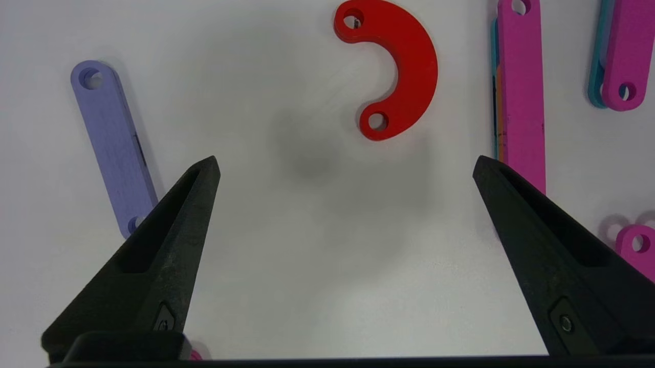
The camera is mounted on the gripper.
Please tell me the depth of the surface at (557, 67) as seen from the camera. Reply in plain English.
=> Seen from the camera, the surface at (557, 67) lies at a depth of 6.8 inches.
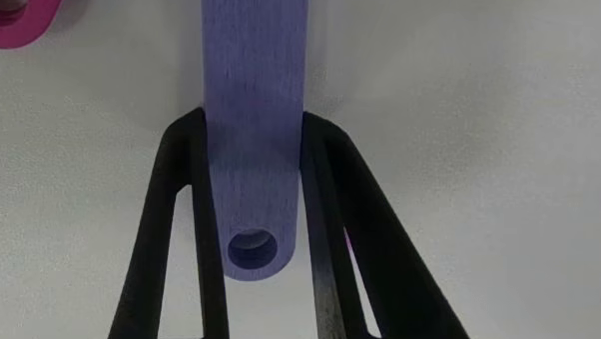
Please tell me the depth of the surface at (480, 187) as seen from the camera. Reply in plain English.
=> Seen from the camera, the surface at (480, 187) lies at a depth of 5.9 inches.
